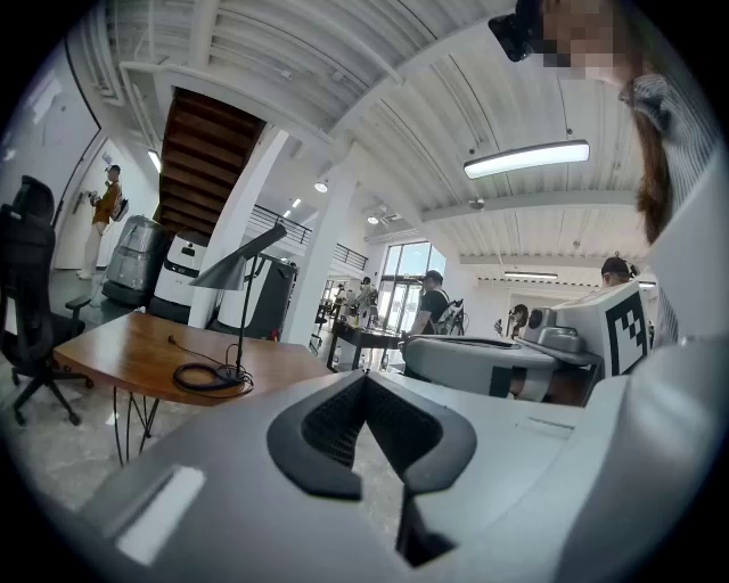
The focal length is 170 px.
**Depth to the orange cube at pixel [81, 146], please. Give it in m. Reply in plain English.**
I can't find the orange cube in this picture.

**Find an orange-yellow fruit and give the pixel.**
I can't spot any orange-yellow fruit.

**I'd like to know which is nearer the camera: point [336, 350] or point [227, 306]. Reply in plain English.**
Point [227, 306] is closer.

